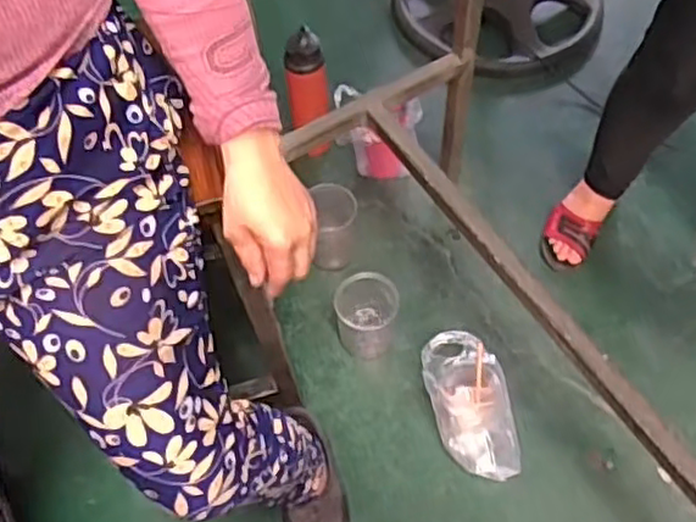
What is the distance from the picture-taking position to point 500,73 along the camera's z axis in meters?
1.72

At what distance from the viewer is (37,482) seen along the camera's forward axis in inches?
48.80

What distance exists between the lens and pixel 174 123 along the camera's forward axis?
2.312 ft

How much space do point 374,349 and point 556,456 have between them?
356 mm

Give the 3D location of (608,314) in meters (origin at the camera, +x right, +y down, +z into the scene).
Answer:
(0.469, 0.095, 1.350)

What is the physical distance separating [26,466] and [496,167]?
1.08 metres

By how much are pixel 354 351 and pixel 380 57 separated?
2.477 ft

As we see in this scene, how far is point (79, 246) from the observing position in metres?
0.61

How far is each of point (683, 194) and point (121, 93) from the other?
1.26 m

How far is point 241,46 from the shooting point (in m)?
0.58

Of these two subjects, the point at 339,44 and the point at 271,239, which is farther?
the point at 339,44

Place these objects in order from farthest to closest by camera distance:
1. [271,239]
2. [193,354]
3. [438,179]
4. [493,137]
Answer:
[493,137] → [438,179] → [193,354] → [271,239]

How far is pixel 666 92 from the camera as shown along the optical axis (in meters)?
1.06

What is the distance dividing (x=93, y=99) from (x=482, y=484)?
2.902ft

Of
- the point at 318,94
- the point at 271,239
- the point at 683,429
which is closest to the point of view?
the point at 271,239

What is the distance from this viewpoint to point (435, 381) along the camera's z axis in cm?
119.0

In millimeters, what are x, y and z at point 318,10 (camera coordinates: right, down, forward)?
(-71, -611, 1828)

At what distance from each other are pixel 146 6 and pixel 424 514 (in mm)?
903

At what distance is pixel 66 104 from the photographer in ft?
1.89

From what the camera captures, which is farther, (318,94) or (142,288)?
(318,94)

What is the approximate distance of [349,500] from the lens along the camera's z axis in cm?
119.7

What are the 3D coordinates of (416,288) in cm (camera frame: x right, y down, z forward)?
(12.9, 5.2, 142.2)

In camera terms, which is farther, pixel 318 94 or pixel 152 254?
pixel 318 94
